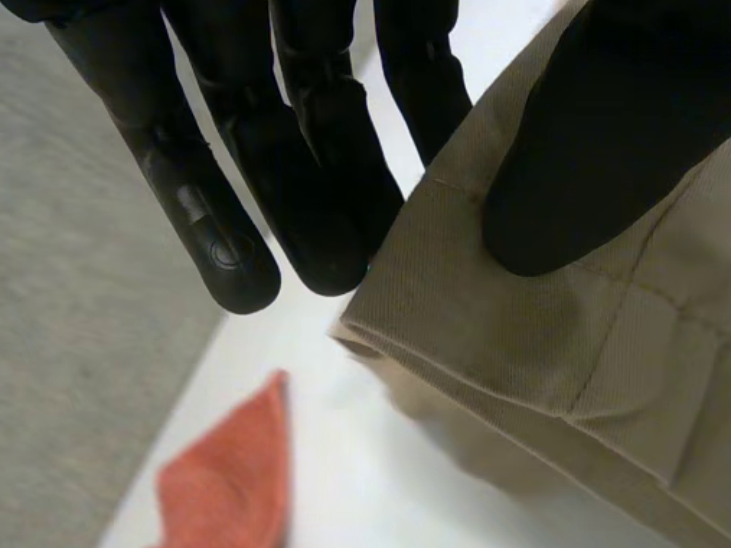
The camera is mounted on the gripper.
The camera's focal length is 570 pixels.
Question: Camera-to-pixel (147, 332) range in centimeters?
Answer: 63.2

Question: Please tell me the depth of pixel (361, 516) as seen from the camera. I need it in centimeters.
Answer: 29.2

Question: Which has more distance from the camera: pixel (415, 514) or pixel (35, 199)?
Answer: pixel (35, 199)

Question: Find out if pixel (84, 440) is farther than 90 cm from the camera
Answer: No

Question: Quick one: depth of pixel (42, 532) in centimeters?
Answer: 57.7

